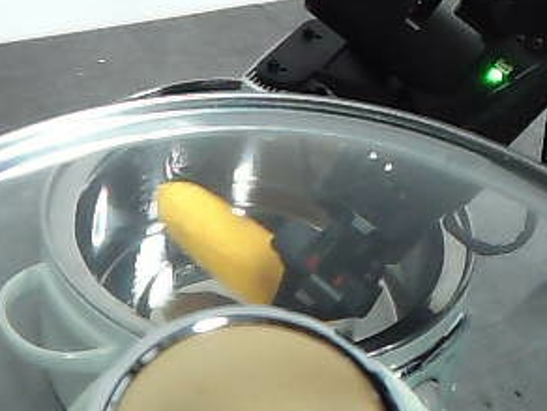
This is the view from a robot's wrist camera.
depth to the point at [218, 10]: 0.90 m
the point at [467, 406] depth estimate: 0.52 m
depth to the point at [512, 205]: 0.20 m
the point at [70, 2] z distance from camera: 0.83 m
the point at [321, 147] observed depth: 0.20 m
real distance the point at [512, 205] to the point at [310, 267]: 0.05 m
